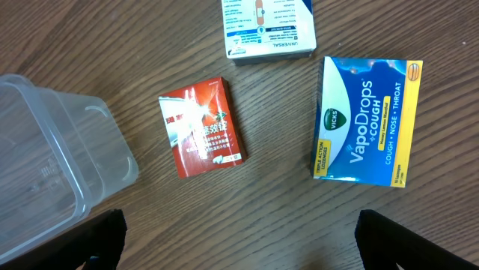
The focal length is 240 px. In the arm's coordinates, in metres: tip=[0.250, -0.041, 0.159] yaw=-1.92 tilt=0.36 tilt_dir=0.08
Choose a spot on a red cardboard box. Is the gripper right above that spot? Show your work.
Red cardboard box: at (205, 142)
Where the gripper would land: (262, 151)
Gap right in the picture ~ -0.054 m
Gap up in the picture ~ 0.012 m
Picture right, in the arm's axes = (cos(yaw), sin(yaw)) = (cos(-1.92), sin(-1.92)) = (-0.342, -0.940)
Picture up, in the arm's axes = (-sin(yaw), cos(yaw)) = (0.940, -0.342)
Move = gap right * picture right + gap up * picture up = -0.054 * (-0.342, -0.940) + 0.012 * (0.940, -0.342) = (0.030, 0.047) m
Target = tip + move = (0.250, -0.041) + (0.030, 0.047) = (0.280, 0.006) m
Distance to move = sqrt(0.030**2 + 0.047**2) = 0.056 m
Lined up (within 0.02 m)? 0.056 >= 0.02, so no
